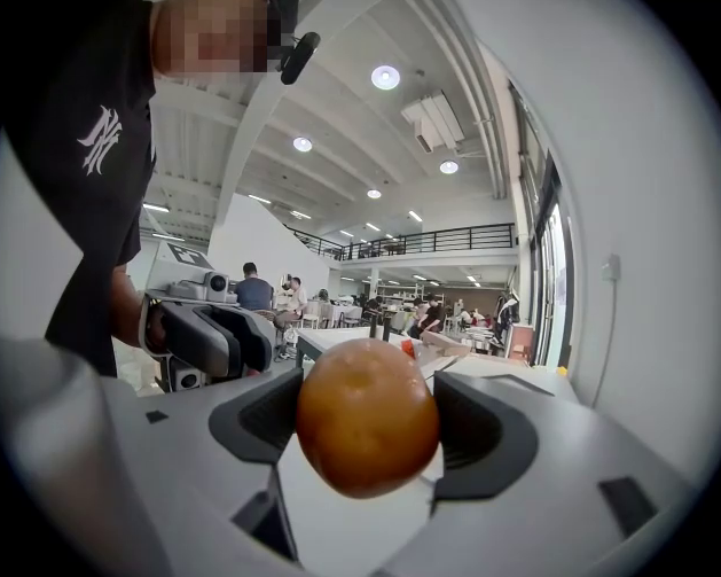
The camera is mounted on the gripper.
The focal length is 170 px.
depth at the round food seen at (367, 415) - 0.07 meters
